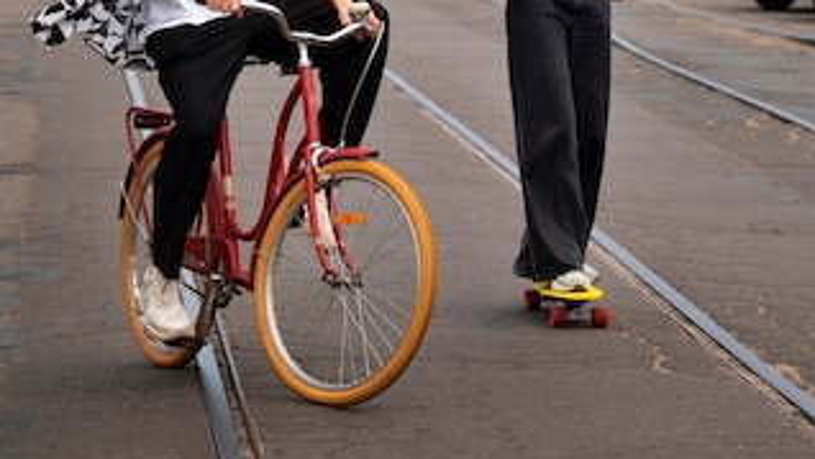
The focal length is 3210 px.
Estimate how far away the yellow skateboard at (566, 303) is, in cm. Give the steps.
Edge pixels: (524, 307), (608, 308)
Real size ≈ 24.3 cm
Size in the image = √((608 - 524)² + (308 - 307)²) = 84 px
Distance = focal length · real size / size in the image = 3210 · 24.3 / 84 = 928.6 cm
